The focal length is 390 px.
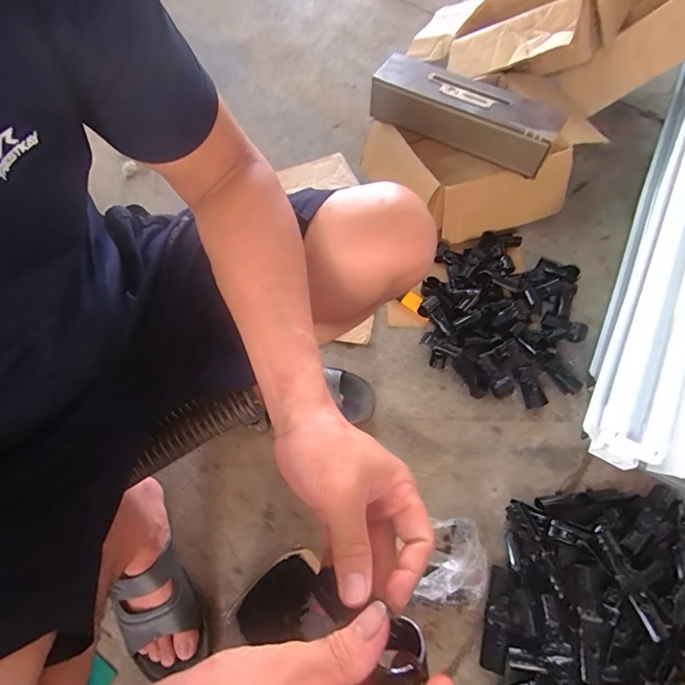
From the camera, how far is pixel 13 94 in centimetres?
21.1

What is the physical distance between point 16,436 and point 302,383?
28.6 cm

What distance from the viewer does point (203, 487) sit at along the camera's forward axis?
66.5 cm

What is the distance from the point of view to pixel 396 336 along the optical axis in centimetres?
78.3

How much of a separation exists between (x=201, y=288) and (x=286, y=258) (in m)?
0.17

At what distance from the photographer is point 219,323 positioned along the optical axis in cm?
47.1

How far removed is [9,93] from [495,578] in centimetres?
74.5

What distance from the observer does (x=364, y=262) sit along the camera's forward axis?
15.59 inches

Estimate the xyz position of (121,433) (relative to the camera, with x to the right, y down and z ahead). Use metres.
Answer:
(-0.239, 0.098, 0.428)

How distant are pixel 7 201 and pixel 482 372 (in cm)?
68.2

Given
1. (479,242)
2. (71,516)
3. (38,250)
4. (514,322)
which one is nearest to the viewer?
(38,250)

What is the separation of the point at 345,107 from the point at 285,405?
1.10 metres

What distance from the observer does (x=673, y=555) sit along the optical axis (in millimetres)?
618

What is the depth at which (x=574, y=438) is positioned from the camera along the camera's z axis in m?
0.70

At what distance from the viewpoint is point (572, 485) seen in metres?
0.67

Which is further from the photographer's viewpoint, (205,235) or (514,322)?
(514,322)

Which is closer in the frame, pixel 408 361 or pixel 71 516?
pixel 71 516

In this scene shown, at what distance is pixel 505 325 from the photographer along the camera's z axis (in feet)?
2.48

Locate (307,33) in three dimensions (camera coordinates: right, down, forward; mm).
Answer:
(-119, -1041, 1323)

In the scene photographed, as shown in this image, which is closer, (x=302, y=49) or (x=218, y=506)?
(x=218, y=506)

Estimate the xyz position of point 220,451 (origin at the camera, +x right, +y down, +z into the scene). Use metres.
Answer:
(-0.215, 0.191, 0.694)

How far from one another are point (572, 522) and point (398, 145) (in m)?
0.81

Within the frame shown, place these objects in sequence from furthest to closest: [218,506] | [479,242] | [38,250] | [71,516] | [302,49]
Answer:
[302,49] → [479,242] → [218,506] → [71,516] → [38,250]
